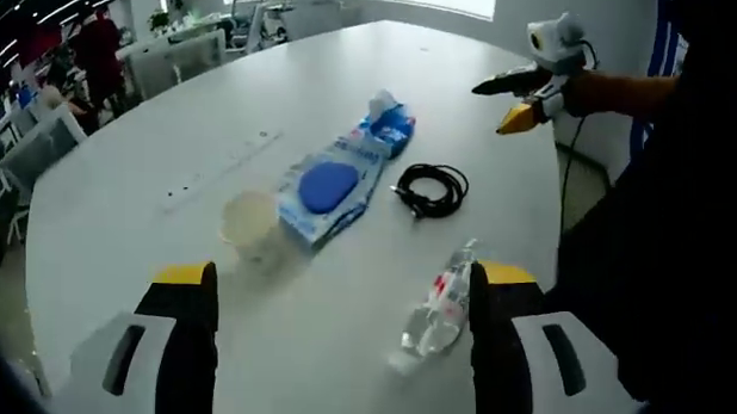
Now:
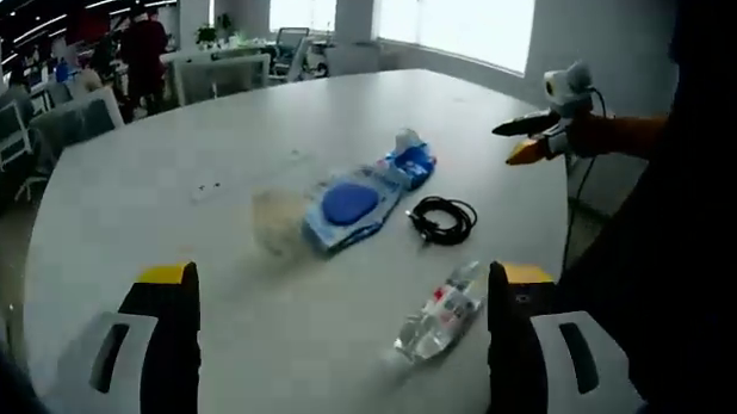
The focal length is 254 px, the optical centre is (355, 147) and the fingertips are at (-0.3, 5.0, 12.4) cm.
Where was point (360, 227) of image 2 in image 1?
[344, 212]
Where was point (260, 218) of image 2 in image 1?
[235, 221]
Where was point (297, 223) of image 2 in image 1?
[274, 220]
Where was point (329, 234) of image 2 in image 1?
[311, 227]
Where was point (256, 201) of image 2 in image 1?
[228, 200]
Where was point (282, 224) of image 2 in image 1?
[258, 225]
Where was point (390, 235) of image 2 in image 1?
[377, 216]
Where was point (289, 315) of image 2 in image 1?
[284, 325]
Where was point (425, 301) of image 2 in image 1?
[427, 293]
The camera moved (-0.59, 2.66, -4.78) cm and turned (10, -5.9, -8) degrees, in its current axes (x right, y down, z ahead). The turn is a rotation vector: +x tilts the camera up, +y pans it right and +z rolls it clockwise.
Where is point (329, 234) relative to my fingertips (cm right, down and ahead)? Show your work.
Match in image 1: (311, 227)
Lens distortion: small
Without the rotation = (311, 227) rotated by (-10, 5.9, 8) degrees = (321, 272)
Disparity in y = 272 − 234 = 38 px
Pixels from centre = 272 − 147 = 125 px
Depth = (focal length × move down − pixels from centre × move ahead) / disparity = (254 × 2.66 − 125 × (-4.78)) / 38 = (675.64 − (-597.5)) / 38 = 1273.14 / 38 = 33.5 cm
Right of the camera ≈ -3.5 cm
Down from the camera ≈ 12.0 cm
Offset = (right, down, depth) − fingertips = (-3.5, 12.0, 33.5) − (-0.3, 5.0, 12.4) = (-3.2, 7.0, 21.1) cm
Between the fingers? no
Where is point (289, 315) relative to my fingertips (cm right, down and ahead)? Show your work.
Match in image 1: (284, 325)
Lens distortion: too large to triangulate
Depth ≈ 24.5 cm
Right of the camera ≈ -7.8 cm
Down from the camera ≈ 19.9 cm
Offset = (right, down, depth) − fingertips = (-7.8, 19.9, 24.5) − (-0.3, 5.0, 12.4) = (-7.5, 14.9, 12.1) cm
Between the fingers? no
